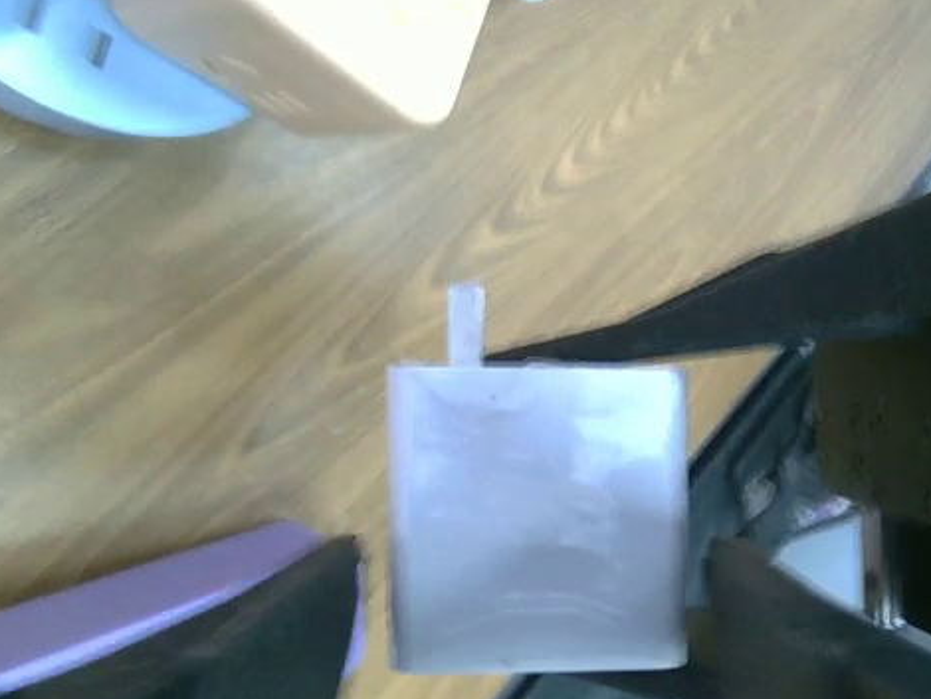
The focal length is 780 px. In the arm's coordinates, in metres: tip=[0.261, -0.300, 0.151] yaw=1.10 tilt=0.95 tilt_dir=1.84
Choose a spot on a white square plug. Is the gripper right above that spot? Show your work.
White square plug: at (539, 513)
Going straight down, the gripper lands at: (533, 548)
Error right in the picture ≈ -0.004 m
Error up in the picture ≈ 0.010 m
Picture right, in the arm's axes = (cos(yaw), sin(yaw)) = (cos(1.10), sin(1.10)) = (0.454, 0.891)
Picture up, in the arm's axes = (-sin(yaw), cos(yaw)) = (-0.891, 0.454)
Move = error right · picture right + error up · picture up = -0.004 · (0.454, 0.891) + 0.010 · (-0.891, 0.454) = (-0.011, 0.001) m
Target = tip + move = (0.261, -0.300) + (-0.011, 0.001) = (0.250, -0.299) m
Distance to move = √((-0.011)² + 0.001²) = 0.011 m
Lined up (within 0.02 m)? 0.011 < 0.02, so yes
